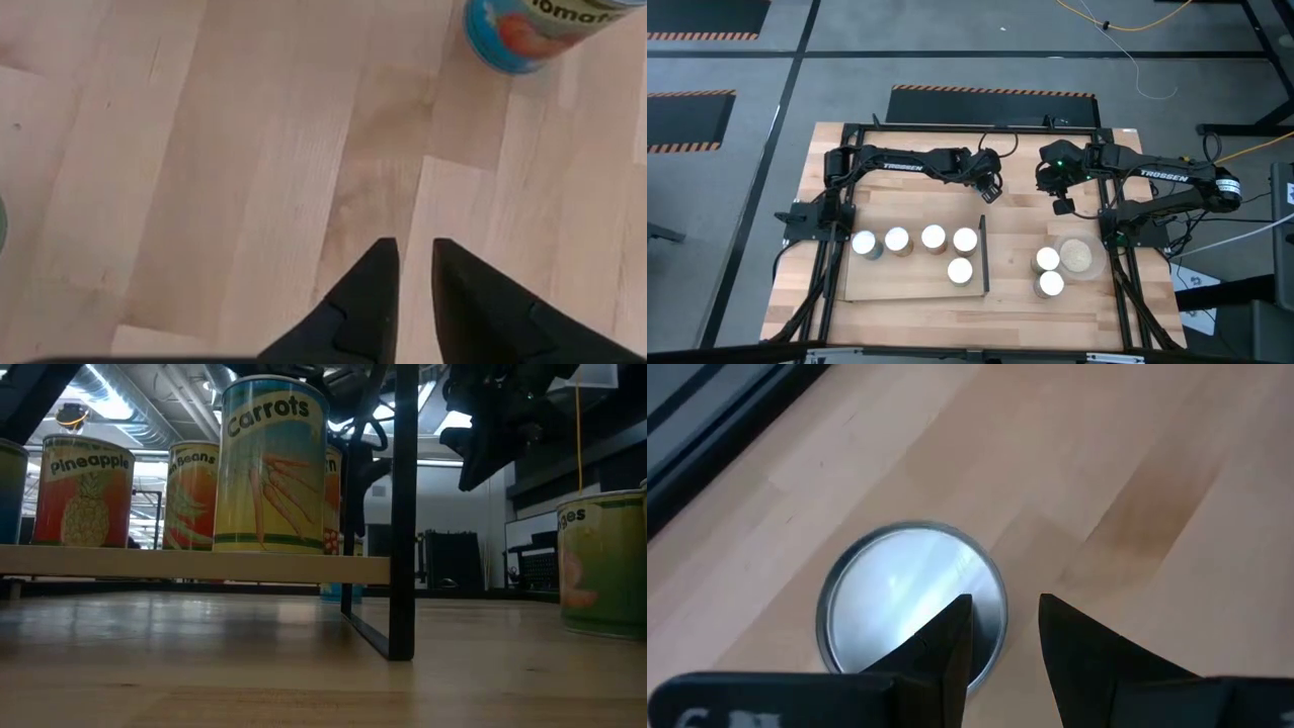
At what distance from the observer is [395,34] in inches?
11.18

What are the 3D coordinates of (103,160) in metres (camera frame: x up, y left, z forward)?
(0.011, 0.113, 0.258)

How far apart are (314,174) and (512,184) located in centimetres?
12.1

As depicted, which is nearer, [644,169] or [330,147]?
[330,147]

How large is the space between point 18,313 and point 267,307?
0.390 feet

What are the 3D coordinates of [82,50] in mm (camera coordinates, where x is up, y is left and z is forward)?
(69, 125, 264)

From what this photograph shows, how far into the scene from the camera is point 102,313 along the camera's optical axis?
24.9 centimetres

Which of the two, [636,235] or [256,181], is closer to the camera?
[256,181]

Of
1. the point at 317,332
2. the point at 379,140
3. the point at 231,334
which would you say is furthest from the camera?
the point at 379,140

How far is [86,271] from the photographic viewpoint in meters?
0.251

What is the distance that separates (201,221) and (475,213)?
0.156 metres

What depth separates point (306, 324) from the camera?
67 millimetres

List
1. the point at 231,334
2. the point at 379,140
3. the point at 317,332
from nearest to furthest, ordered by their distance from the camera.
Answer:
the point at 317,332 < the point at 231,334 < the point at 379,140

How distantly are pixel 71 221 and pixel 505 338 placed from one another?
24.3cm

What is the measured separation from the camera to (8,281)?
0.247m

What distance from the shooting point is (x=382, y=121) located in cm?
27.7

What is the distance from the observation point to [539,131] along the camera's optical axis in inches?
11.29

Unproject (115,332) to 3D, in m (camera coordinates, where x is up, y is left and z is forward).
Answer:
(-0.075, 0.103, 0.249)

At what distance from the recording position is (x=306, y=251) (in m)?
0.263

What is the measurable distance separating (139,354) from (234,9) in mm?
191

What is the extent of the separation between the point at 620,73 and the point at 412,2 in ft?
0.488

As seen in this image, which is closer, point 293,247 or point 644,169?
point 293,247

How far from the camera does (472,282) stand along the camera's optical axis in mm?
80
